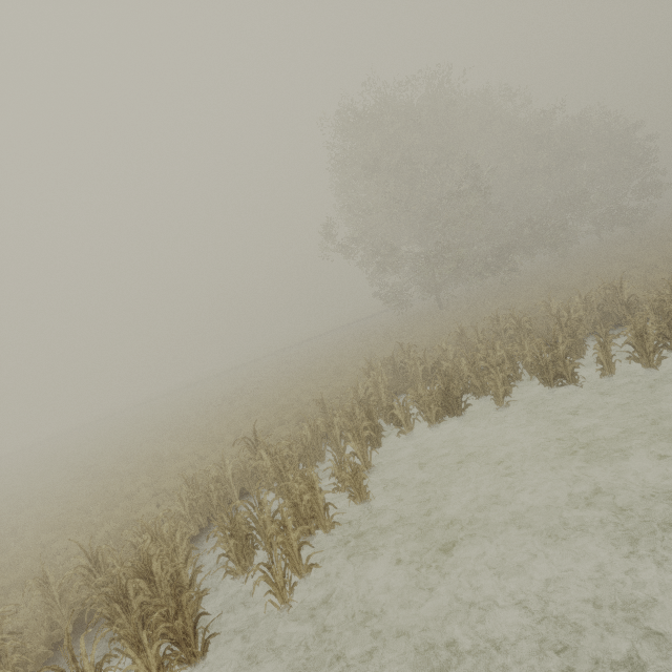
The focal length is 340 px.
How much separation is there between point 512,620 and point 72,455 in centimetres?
3110

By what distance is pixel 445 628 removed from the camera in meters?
5.09

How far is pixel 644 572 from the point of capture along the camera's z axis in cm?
484

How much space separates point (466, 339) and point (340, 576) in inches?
416

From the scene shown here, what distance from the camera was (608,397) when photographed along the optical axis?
9.12m

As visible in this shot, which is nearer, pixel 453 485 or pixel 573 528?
pixel 573 528

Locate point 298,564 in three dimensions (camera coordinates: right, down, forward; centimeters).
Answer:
(-71, 434, 638)

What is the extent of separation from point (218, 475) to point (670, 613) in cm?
940

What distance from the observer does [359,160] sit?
2369cm

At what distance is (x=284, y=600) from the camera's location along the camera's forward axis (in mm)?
5934

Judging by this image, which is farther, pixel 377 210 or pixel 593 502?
pixel 377 210

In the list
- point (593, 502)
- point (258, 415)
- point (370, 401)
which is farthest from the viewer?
point (258, 415)

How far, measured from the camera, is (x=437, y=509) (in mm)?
7551

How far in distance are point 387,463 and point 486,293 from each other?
21.6m

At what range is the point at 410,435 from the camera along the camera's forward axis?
10477 millimetres

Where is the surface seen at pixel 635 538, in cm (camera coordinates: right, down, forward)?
(479, 323, 536)

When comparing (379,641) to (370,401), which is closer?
(379,641)

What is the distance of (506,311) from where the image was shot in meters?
18.9

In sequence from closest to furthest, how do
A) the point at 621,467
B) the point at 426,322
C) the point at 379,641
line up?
the point at 379,641 → the point at 621,467 → the point at 426,322

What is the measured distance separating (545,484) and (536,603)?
8.97 ft

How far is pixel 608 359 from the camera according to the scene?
9.27 m
